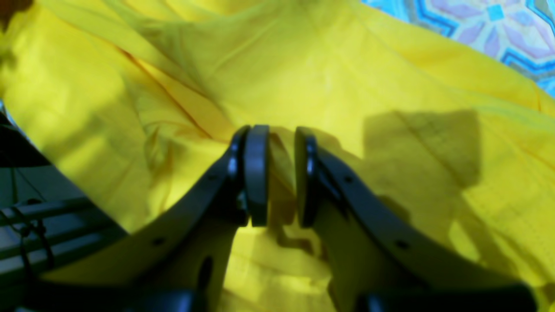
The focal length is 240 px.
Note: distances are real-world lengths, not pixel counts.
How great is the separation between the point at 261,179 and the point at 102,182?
0.124 meters

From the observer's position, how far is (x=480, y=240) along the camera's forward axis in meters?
0.107

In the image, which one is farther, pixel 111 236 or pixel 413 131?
pixel 111 236

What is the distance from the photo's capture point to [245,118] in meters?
0.138

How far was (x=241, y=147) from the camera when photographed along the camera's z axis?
0.096 m

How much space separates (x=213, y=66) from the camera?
0.454 feet

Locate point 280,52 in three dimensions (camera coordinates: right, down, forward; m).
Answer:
(0.001, -0.063, 0.143)

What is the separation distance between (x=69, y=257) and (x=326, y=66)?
23.0 centimetres

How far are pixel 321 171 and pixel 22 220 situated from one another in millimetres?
225

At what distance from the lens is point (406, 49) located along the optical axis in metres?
0.129

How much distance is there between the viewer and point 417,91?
122 millimetres

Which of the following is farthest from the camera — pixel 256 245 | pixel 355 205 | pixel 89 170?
pixel 89 170

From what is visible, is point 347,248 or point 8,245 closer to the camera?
point 347,248

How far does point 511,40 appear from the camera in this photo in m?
0.120

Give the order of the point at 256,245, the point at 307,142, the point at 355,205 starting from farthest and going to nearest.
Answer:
the point at 256,245
the point at 307,142
the point at 355,205

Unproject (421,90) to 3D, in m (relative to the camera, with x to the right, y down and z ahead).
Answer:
(0.074, -0.034, 0.122)

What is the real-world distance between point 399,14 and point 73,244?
276 mm

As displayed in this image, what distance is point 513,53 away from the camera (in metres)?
0.120

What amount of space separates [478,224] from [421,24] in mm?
106

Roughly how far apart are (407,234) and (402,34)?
11.6 cm

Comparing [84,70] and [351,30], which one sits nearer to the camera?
[351,30]

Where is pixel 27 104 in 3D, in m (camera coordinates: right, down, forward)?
(-0.184, -0.038, 0.172)

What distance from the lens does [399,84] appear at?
12.7 centimetres
